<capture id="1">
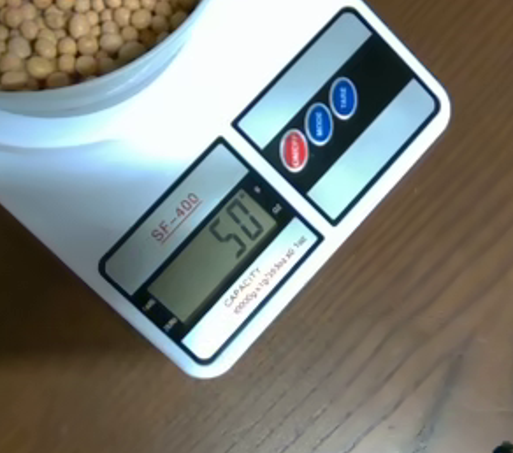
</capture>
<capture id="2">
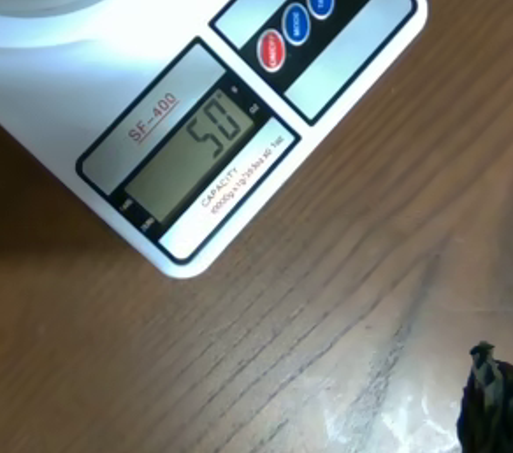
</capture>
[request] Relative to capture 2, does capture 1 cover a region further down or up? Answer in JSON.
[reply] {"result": "up"}
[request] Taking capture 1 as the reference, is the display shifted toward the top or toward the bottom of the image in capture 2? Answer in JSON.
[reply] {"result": "toward the top"}
